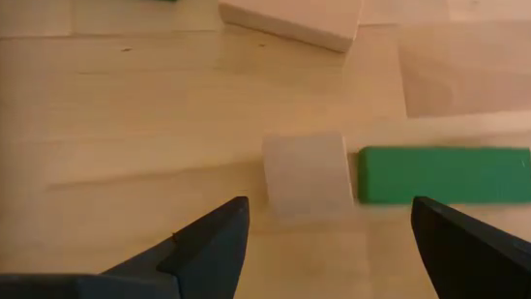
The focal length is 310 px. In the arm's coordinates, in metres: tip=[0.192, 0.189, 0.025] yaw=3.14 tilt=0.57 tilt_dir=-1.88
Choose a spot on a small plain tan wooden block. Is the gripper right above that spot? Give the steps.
Small plain tan wooden block: pixel (308, 173)
Spot straight below the gripper: (311, 214)
Error right in the picture ≈ -0.001 m
Error up in the picture ≈ 0.017 m
Picture right, in the arm's axes = (cos(yaw), sin(yaw)) = (cos(3.14), sin(3.14)) = (-1.000, 0.002)
Picture up, in the arm's axes = (-sin(yaw), cos(yaw)) = (-0.002, -1.000)
Move = error right * picture right + error up * picture up = -0.001 * (-1.000, 0.002) + 0.017 * (-0.002, -1.000) = (0.001, -0.017) m
Goal = tip + move = (0.192, 0.189) + (0.001, -0.017) = (0.193, 0.172) m
Distance to move = sqrt(0.001^2 + (-0.017)^2) = 0.017 m
Lined up (within 0.02 m)? 0.017 < 0.02, so yes
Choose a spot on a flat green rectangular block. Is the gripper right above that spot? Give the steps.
Flat green rectangular block: pixel (445, 175)
Spot straight below the gripper: (311, 214)
Error right in the picture ≈ 0.066 m
Error up in the picture ≈ 0.018 m
Picture right, in the arm's axes = (cos(yaw), sin(yaw)) = (cos(3.14), sin(3.14)) = (-1.000, 0.002)
Picture up, in the arm's axes = (-sin(yaw), cos(yaw)) = (-0.002, -1.000)
Move = error right * picture right + error up * picture up = 0.066 * (-1.000, 0.002) + 0.018 * (-0.002, -1.000) = (-0.066, -0.018) m
Goal = tip + move = (0.192, 0.189) + (-0.066, -0.018) = (0.126, 0.171) m
Distance to move = sqrt((-0.066)^2 + (-0.018)^2) = 0.068 m
Lined up (within 0.02 m)? 0.068 >= 0.02, so no
